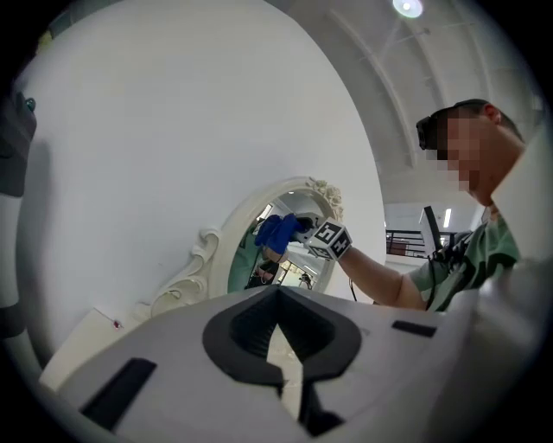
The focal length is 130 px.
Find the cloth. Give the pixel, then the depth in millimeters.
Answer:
(278,233), 368 millimeters

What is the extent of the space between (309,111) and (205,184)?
2.063 ft

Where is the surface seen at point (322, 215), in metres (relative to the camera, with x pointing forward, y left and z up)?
(0.602, -0.220, 0.027)

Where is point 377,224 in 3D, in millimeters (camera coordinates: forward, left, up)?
(1118, -1005, -30)

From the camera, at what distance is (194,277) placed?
275mm

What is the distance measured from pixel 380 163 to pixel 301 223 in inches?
212.67

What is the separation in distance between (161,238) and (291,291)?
0.34 metres

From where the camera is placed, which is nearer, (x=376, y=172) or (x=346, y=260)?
(x=346, y=260)

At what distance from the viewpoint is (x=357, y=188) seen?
2.633 feet

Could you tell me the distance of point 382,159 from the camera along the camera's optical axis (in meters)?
3.63

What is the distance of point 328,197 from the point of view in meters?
0.53

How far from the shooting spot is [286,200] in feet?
1.54

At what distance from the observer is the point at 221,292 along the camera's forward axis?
0.30 metres

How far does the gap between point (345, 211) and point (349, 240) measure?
0.46 meters

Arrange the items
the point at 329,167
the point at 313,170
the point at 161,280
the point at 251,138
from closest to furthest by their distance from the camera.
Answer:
1. the point at 161,280
2. the point at 251,138
3. the point at 313,170
4. the point at 329,167

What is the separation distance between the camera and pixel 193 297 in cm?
27.1

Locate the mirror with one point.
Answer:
(259,260)

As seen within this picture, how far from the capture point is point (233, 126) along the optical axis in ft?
1.12

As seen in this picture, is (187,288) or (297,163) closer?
(187,288)
